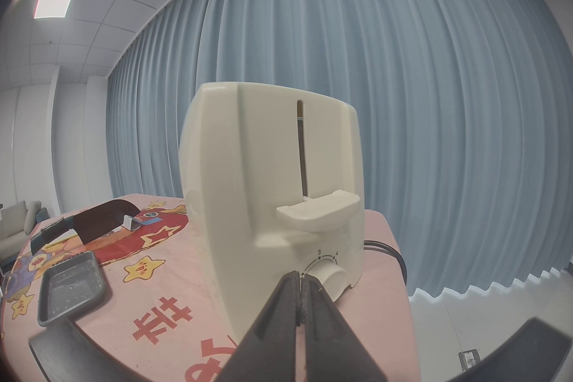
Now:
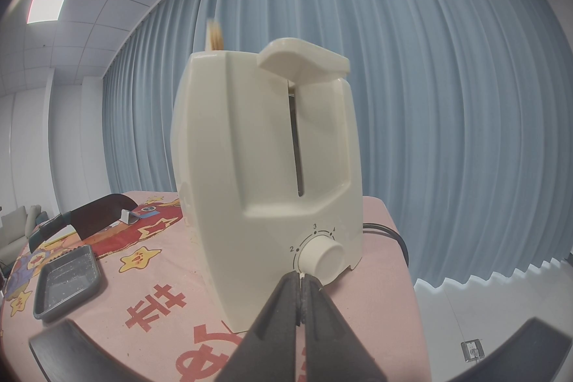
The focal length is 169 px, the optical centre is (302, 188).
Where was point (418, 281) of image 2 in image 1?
[417, 290]
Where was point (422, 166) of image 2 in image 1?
[423, 177]
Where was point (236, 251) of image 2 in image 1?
[247, 277]
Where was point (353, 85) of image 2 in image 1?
[357, 95]
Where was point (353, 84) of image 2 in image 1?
[356, 94]
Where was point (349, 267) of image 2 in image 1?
[349, 285]
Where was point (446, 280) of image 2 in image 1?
[445, 289]
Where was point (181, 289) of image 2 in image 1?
[187, 302]
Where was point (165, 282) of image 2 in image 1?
[170, 295]
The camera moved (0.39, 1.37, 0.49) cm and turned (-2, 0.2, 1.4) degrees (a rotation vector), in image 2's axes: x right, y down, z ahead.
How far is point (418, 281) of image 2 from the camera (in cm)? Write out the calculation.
In image 1: (417, 290)
Lens distortion: too large to triangulate
Depth by eye ≈ 86.9 cm
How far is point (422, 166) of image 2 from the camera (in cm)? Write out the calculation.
In image 1: (423, 177)
Lens distortion: too large to triangulate
Depth by eye ≈ 70.4 cm
